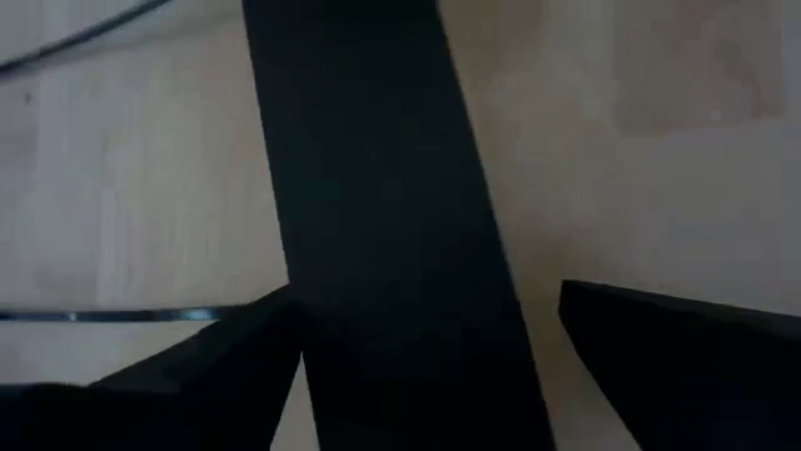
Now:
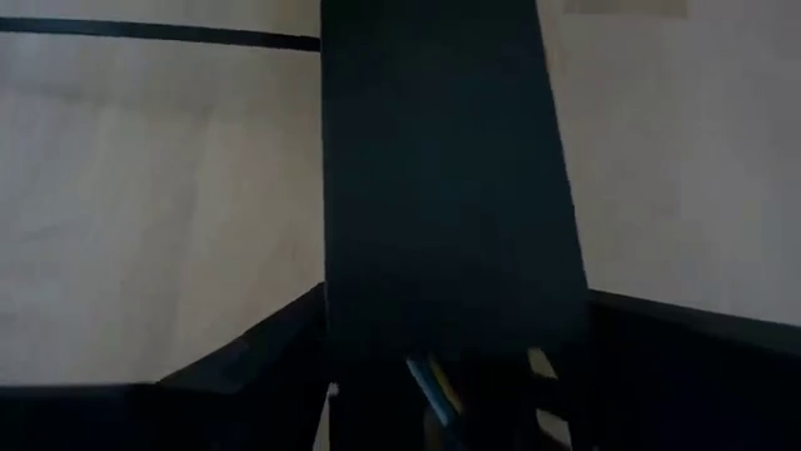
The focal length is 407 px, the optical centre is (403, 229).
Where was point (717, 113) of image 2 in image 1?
out of view
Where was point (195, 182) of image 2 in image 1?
hidden
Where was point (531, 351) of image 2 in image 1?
moved
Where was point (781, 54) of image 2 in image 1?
out of view
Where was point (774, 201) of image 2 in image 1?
out of view
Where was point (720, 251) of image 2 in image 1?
out of view
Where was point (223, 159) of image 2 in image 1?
hidden
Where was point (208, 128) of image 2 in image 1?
hidden
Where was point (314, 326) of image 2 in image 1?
on the gripper
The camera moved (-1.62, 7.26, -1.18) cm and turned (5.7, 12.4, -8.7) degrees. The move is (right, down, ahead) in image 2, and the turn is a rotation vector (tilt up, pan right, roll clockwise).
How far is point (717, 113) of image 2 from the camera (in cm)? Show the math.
Same point in image 1: out of view, so can't triangulate
Depth ≈ 13.6 cm
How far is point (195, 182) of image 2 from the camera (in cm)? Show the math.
Same point in image 1: hidden, so can't triangulate
Depth ≈ 14.1 cm
